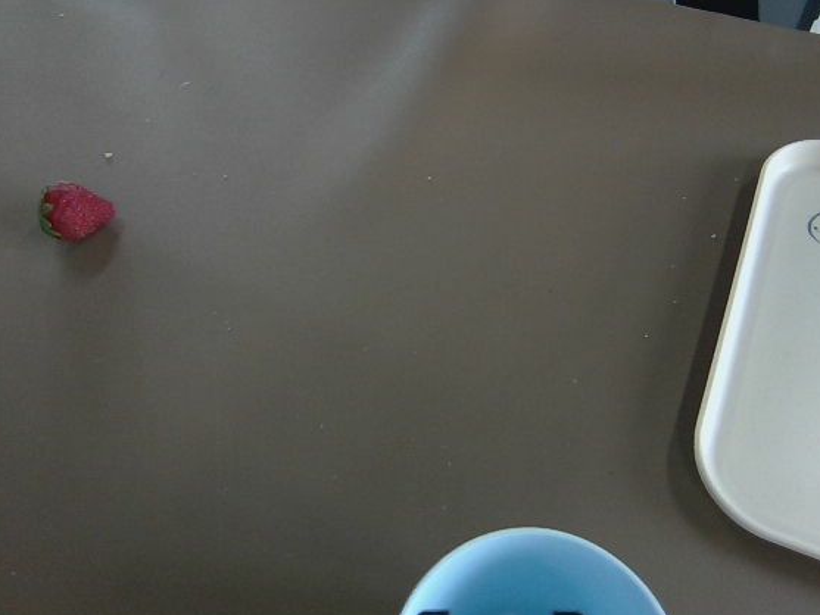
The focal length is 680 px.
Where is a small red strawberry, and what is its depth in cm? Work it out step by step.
Location: (72, 214)
Edge pixels: (60, 239), (85, 189)
Size in the image = √((85 − 60)² + (239 − 189)²) = 56 px
Physical size ≈ 3.0 cm
Distance = focal length × physical size / size in the image = 680 × 3.0 / 56 = 36.4 cm
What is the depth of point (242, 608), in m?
0.264
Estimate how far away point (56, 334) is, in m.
0.344
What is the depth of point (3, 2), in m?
0.528
